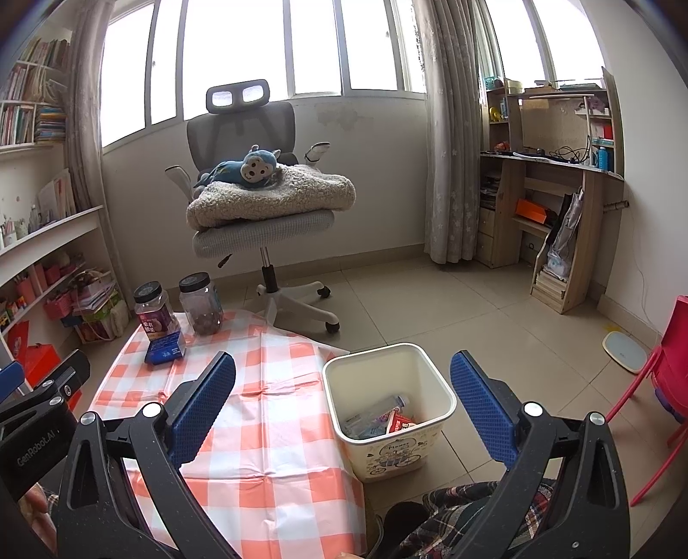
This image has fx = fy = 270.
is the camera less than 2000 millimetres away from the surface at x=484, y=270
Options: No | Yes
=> Yes
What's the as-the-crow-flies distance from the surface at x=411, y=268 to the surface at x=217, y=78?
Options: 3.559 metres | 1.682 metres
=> 1.682 metres
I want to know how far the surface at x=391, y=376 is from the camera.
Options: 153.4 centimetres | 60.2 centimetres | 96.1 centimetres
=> 60.2 centimetres
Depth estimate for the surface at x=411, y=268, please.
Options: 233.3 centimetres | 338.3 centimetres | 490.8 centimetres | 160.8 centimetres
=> 160.8 centimetres
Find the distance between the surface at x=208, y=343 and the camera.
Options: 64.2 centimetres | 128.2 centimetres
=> 64.2 centimetres
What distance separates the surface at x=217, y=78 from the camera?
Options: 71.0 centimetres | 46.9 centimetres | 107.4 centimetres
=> 107.4 centimetres
